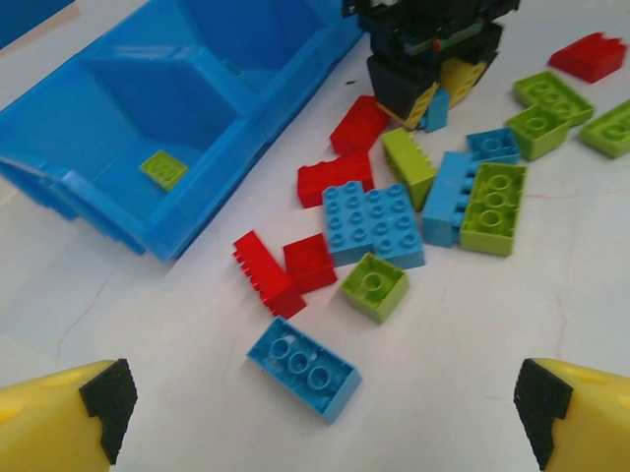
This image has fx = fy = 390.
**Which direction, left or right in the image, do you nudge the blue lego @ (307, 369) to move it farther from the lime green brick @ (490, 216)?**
left

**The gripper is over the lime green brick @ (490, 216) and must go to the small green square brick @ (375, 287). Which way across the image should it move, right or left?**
left

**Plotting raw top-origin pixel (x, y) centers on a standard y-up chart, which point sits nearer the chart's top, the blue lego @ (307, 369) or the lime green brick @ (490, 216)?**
the blue lego

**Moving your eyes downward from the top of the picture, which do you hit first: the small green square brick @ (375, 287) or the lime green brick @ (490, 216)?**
the lime green brick

